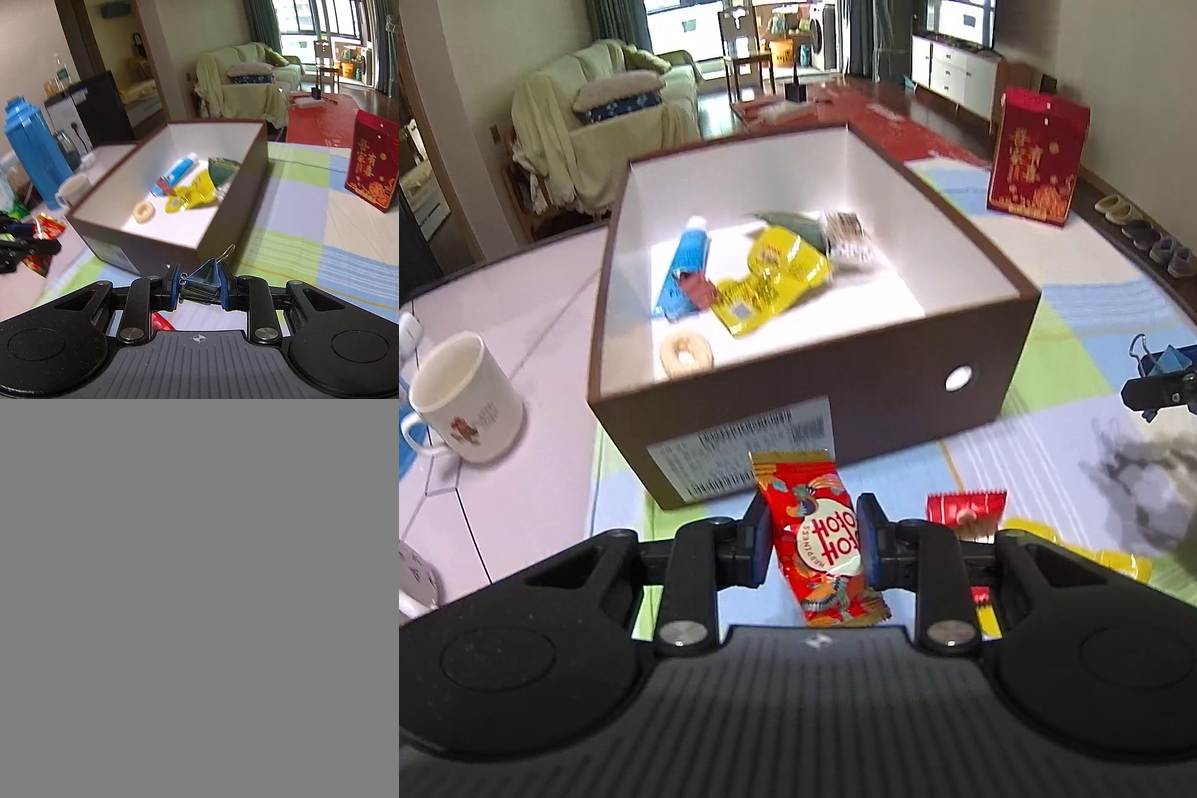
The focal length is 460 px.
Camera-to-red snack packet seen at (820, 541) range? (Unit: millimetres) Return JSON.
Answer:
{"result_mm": 142}
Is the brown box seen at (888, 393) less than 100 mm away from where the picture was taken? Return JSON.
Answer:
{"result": false}
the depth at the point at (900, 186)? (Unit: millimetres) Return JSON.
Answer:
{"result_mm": 359}
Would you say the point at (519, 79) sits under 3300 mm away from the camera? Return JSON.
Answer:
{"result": true}
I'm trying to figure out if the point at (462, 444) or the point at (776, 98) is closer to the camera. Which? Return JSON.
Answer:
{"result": "point at (462, 444)"}
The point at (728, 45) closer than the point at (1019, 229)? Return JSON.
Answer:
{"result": false}
